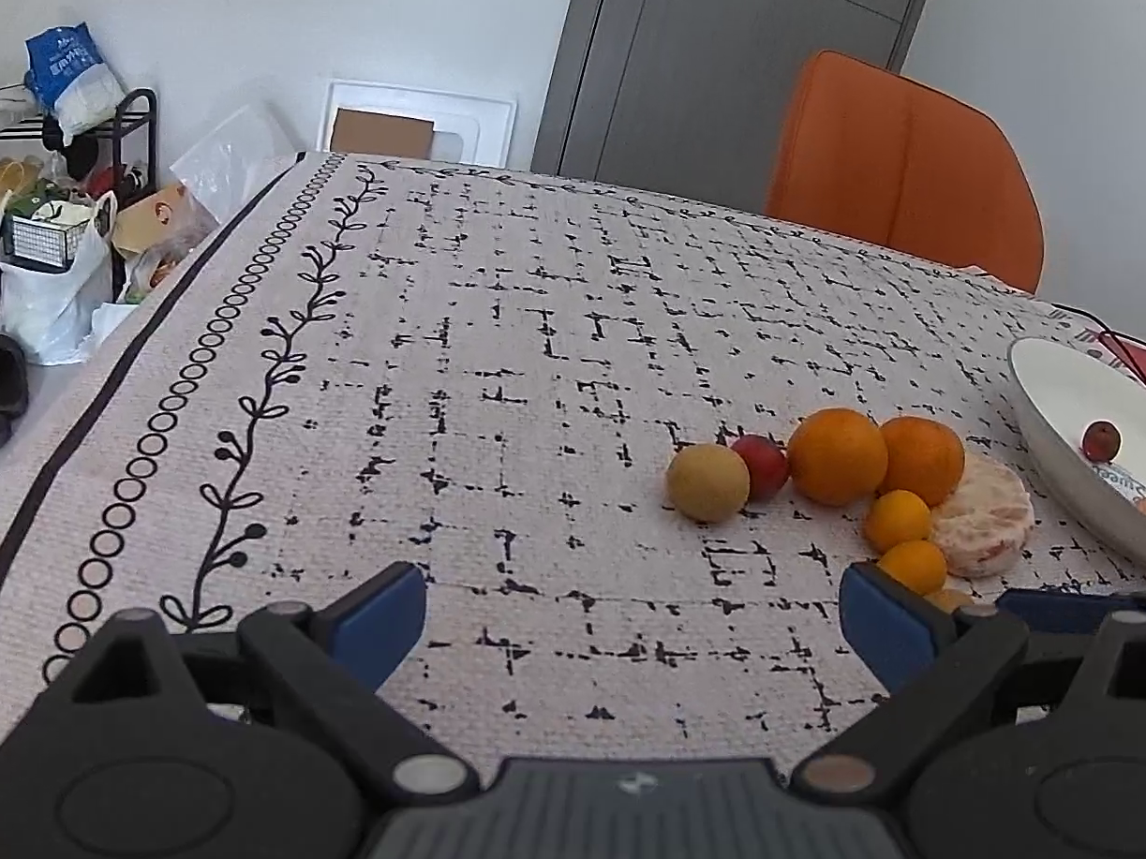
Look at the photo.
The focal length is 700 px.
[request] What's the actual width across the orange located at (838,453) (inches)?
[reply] The true width of the orange located at (838,453) is 1.4 in.
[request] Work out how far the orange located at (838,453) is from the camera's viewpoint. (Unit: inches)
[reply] The z-distance from the camera to the orange located at (838,453) is 9.6 in.
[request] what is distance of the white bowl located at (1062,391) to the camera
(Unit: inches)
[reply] Seen from the camera, the white bowl located at (1062,391) lies at a depth of 15.2 in.
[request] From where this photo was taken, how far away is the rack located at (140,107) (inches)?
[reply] The camera sees the rack located at (140,107) at a depth of 50.1 in.
